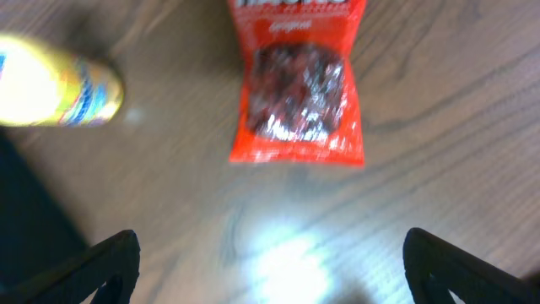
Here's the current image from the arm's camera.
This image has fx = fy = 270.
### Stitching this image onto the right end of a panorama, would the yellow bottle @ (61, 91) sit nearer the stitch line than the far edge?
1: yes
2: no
1

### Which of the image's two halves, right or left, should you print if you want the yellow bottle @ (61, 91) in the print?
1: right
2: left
2

